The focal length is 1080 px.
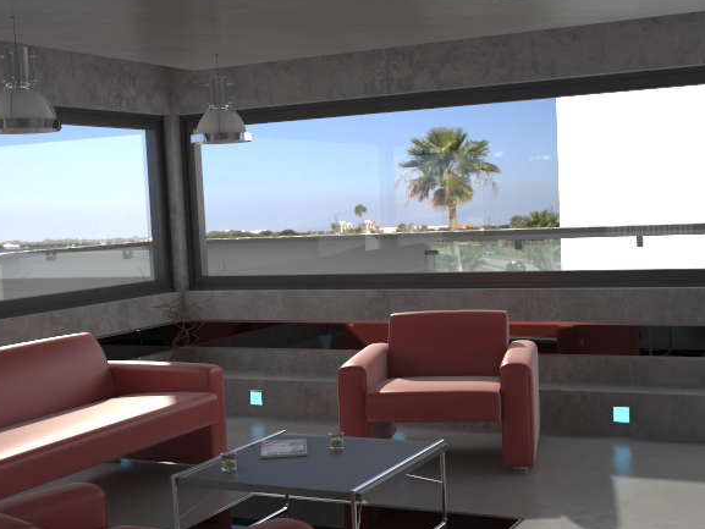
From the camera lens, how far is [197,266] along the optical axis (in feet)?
30.6

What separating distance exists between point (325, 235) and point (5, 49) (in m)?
3.84

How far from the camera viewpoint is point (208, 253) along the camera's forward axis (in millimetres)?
9339

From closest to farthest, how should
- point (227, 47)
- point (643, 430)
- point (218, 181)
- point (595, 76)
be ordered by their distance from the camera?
point (227, 47)
point (643, 430)
point (595, 76)
point (218, 181)

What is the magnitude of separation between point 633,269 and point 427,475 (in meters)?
2.35

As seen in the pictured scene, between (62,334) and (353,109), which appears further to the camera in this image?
(353,109)

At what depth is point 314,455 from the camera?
5298 mm

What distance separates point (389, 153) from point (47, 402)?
3.38 meters

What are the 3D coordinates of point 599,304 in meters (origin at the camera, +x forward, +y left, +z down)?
(7.65, -1.75, 0.29)

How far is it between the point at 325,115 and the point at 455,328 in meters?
2.34

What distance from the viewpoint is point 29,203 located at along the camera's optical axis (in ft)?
25.8

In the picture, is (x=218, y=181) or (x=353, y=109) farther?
(x=218, y=181)

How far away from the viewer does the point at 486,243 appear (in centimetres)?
820

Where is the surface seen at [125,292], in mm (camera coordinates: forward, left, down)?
(8729, 1830, 227)

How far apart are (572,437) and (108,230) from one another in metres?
3.96

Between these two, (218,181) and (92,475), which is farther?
(218,181)

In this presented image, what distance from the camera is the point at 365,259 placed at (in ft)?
28.4

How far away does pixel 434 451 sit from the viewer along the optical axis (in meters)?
5.27

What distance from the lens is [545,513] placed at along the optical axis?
18.3 ft

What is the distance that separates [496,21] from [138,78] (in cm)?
362

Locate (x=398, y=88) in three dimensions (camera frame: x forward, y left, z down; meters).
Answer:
(8.23, -0.35, -1.33)

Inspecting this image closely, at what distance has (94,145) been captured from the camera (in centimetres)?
852

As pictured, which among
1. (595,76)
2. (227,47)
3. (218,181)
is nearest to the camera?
(227,47)
